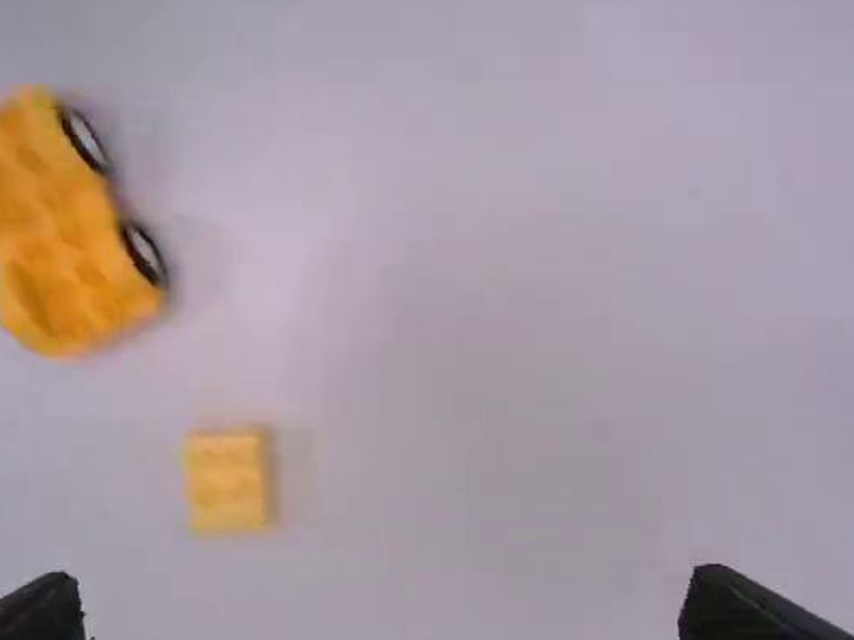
**if the hand moves 30 cm straight ahead, does it still fall short of the pale yellow plastic block at (x=227, y=462)**
No.

**State the lateral offset of the pale yellow plastic block at (x=227, y=462) with respect to the gripper tips.**
6.4 cm to the left, roughly.

